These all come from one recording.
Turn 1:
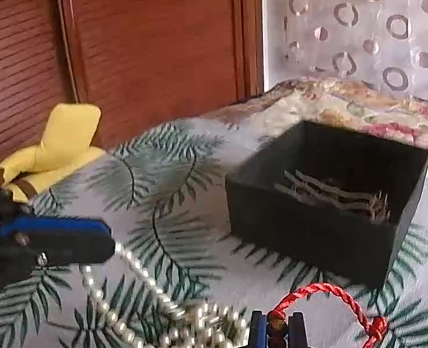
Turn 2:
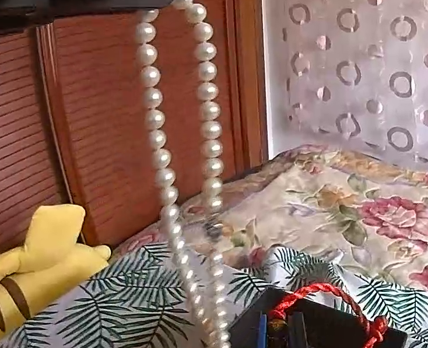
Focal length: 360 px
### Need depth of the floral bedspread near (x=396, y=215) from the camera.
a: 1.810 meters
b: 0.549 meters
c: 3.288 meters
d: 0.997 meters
d

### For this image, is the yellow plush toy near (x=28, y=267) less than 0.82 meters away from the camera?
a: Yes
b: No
a

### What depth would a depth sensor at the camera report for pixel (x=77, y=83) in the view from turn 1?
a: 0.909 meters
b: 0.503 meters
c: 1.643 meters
a

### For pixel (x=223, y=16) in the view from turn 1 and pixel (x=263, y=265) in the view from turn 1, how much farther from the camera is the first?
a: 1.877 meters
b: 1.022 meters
b

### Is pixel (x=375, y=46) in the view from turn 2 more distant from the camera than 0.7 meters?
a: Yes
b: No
a

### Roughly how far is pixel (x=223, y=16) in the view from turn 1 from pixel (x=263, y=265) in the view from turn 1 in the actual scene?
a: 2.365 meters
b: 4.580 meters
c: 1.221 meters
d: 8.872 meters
c

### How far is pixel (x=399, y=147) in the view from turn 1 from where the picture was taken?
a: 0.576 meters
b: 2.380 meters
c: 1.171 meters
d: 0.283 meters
d

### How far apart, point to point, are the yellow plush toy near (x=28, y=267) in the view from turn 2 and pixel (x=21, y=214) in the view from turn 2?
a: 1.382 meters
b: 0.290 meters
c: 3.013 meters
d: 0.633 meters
b

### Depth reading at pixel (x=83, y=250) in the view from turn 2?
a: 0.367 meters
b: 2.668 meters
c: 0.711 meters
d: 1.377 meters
c

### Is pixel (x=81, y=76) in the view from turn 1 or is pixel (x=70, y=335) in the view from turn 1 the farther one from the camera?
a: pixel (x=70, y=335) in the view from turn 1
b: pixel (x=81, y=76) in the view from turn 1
b

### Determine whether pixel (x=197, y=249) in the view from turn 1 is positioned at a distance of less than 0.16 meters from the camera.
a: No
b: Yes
a

